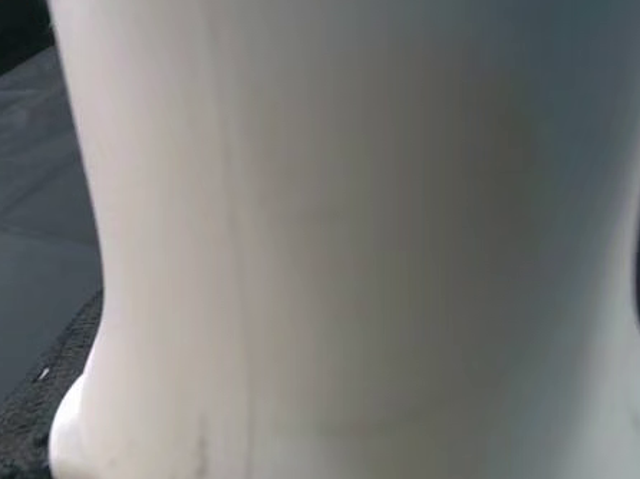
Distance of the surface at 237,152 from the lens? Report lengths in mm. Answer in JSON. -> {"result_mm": 81}
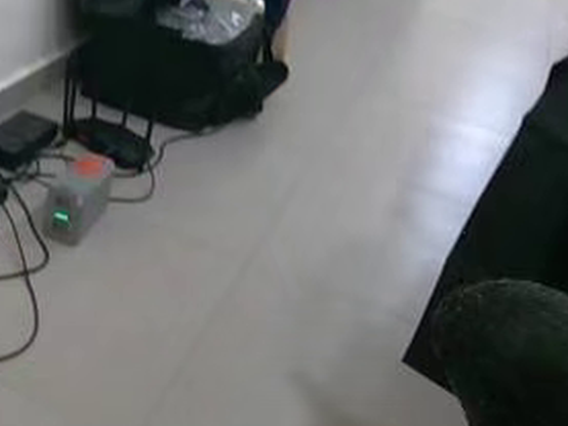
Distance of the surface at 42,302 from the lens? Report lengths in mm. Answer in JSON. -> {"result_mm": 1247}
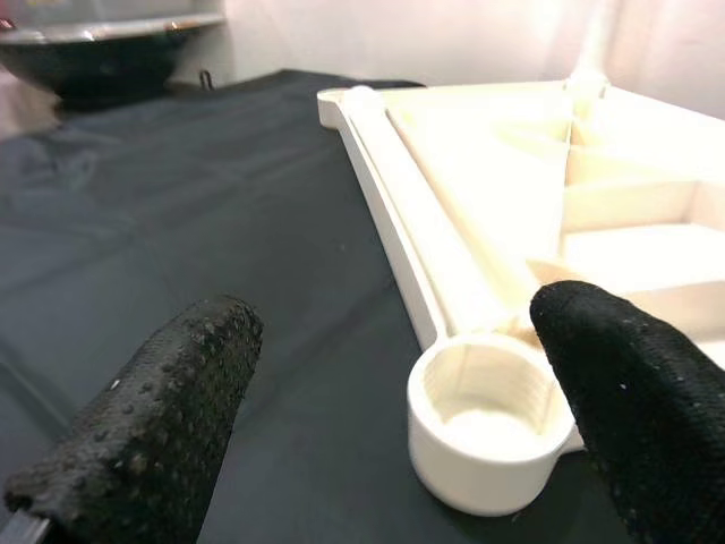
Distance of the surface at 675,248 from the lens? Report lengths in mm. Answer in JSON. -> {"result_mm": 317}
